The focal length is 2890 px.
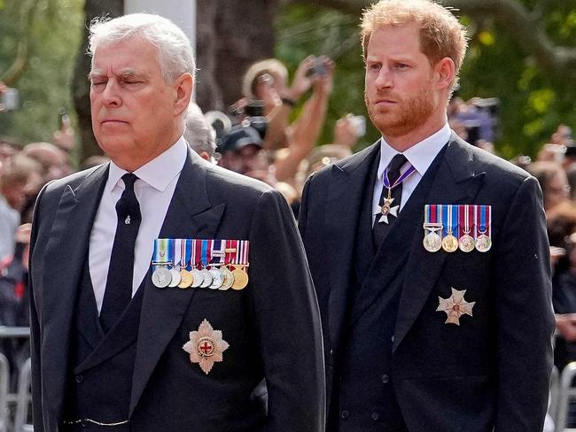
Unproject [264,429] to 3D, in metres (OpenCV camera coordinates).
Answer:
(-0.06, 0.59, 7.90)

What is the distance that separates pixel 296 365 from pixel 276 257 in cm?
30

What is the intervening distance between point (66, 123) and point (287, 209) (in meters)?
13.9

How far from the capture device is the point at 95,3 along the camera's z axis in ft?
63.3

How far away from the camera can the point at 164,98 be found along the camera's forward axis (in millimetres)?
7855

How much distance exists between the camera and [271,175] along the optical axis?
52.3 ft

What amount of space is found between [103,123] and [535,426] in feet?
7.62

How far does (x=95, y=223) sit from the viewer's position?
26.6ft

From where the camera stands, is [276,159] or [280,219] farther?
[276,159]

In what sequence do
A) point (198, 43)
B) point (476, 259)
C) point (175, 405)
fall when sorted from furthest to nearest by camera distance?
point (198, 43) → point (476, 259) → point (175, 405)

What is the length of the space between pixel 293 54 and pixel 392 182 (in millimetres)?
27753

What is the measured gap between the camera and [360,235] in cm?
987

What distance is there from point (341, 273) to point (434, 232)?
1.16 ft

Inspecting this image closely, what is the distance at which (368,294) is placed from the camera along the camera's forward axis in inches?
378

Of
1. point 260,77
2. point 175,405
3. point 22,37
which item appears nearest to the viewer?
point 175,405

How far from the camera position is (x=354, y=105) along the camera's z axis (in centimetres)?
3872

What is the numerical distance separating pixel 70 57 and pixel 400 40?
51236mm

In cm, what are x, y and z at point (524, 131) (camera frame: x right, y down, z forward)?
(296, -106, 3616)

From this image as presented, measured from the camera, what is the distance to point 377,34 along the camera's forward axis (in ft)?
32.8

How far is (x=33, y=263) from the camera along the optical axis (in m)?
8.19

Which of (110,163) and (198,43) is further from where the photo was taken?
(198,43)

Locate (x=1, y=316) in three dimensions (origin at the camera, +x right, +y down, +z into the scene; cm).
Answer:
(-152, 53, 1528)

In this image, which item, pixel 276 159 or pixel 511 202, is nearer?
pixel 511 202
